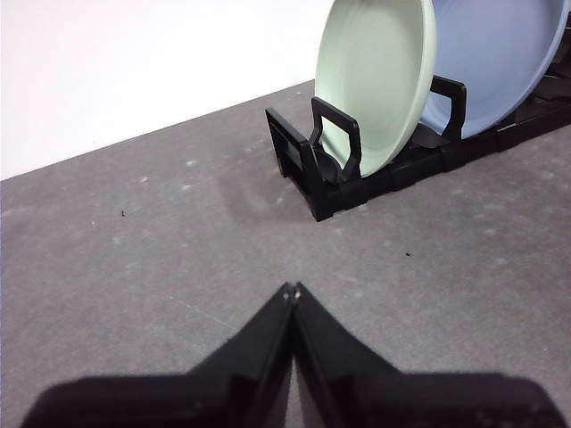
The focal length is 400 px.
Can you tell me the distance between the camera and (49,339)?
314 mm

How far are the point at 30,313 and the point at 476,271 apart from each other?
0.358 m

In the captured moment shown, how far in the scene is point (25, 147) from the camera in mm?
642

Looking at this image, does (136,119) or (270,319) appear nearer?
(270,319)

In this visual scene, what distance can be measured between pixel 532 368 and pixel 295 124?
1.471 feet

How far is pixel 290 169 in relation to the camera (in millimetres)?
437

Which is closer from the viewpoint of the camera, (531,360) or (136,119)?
(531,360)

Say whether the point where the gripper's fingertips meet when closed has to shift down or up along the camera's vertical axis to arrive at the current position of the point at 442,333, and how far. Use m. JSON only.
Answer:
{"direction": "down", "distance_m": 0.044}

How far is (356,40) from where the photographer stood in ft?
1.360

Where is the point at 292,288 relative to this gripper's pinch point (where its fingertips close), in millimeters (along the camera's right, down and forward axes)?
(0, -5, -11)

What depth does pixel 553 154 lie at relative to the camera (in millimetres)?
379

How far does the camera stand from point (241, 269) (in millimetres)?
336

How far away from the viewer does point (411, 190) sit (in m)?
0.382

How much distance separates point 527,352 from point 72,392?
23.6 cm

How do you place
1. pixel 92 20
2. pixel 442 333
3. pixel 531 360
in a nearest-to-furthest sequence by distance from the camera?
pixel 531 360, pixel 442 333, pixel 92 20

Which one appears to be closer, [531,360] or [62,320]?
[531,360]

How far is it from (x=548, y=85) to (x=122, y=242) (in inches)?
19.58

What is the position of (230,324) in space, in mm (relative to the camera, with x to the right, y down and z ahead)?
(-44, 78, 288)

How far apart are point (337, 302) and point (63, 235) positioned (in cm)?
33.0

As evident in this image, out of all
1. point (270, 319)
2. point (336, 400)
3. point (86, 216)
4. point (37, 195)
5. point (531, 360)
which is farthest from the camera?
point (37, 195)

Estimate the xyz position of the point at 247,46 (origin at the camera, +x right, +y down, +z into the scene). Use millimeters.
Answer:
(-77, -288, 696)

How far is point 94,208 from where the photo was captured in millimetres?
493

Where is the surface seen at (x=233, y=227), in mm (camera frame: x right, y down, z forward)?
(-57, 13, 393)

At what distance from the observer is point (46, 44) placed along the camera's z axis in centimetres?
59.2

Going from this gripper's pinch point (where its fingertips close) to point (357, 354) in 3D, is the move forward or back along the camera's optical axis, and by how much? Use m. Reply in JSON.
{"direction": "back", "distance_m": 0.047}

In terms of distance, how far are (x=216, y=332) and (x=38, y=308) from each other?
0.577 feet

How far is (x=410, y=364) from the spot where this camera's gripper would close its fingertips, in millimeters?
134
